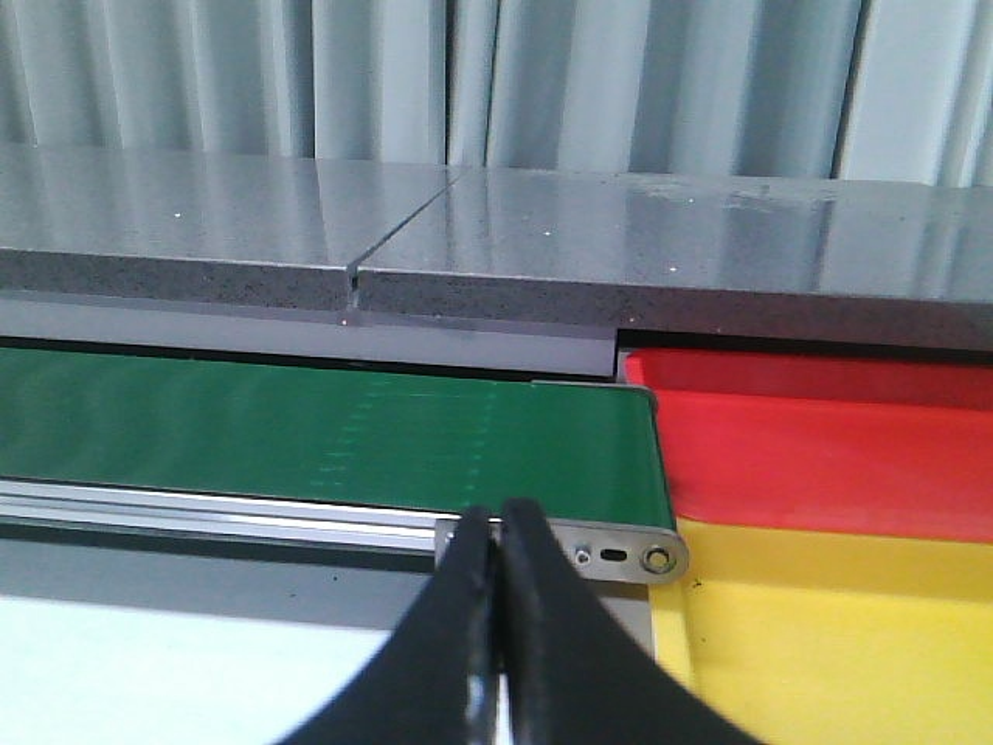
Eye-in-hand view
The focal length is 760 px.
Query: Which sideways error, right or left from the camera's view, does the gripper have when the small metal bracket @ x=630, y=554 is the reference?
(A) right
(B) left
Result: (B)
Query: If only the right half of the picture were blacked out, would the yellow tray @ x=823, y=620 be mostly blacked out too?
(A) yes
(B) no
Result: (A)
